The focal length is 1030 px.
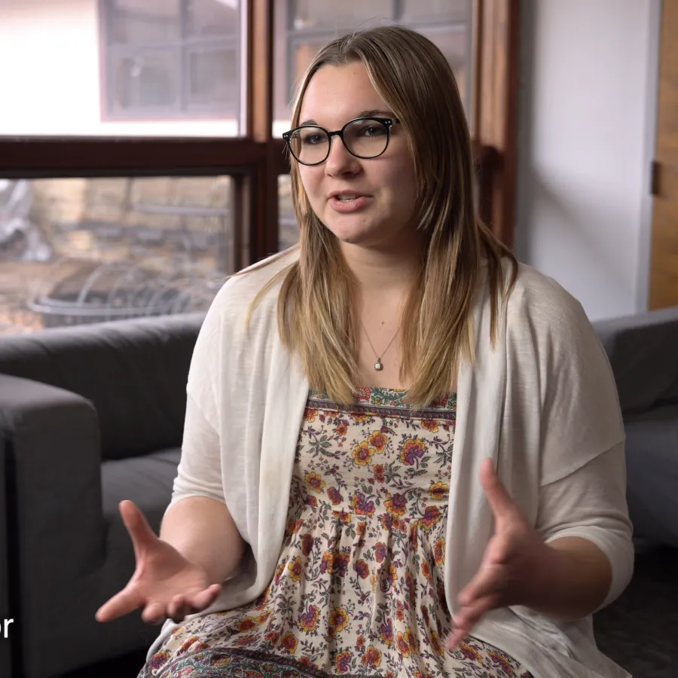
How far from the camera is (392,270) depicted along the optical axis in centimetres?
138

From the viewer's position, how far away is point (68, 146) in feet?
10.6

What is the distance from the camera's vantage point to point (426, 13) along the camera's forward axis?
442cm

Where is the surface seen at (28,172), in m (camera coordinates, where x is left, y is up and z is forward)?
(0.95, 0.51, 3.16)

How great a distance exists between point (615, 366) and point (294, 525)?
6.81 ft

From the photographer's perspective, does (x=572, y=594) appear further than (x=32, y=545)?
No

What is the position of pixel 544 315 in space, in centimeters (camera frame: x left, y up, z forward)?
(-26, 3, 129)

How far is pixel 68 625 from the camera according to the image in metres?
2.25

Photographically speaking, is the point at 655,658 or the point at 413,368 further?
the point at 655,658

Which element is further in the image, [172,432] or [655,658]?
[172,432]

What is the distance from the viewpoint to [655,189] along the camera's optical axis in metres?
4.21

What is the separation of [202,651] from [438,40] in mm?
3776

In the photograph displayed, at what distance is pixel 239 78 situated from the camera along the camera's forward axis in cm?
381

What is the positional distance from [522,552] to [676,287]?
334 cm

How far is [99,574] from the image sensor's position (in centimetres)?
229

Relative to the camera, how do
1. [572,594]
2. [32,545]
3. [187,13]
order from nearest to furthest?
[572,594], [32,545], [187,13]

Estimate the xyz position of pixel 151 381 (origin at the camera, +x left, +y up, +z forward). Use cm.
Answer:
(54, -12, 297)

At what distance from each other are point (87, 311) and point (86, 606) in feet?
4.54

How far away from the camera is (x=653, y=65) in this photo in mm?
4141

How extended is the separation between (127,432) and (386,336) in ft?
5.58

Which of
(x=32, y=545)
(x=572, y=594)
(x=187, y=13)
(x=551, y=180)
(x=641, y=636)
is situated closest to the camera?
(x=572, y=594)

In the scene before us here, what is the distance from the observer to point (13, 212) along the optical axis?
316 cm

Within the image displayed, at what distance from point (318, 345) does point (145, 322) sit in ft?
6.06
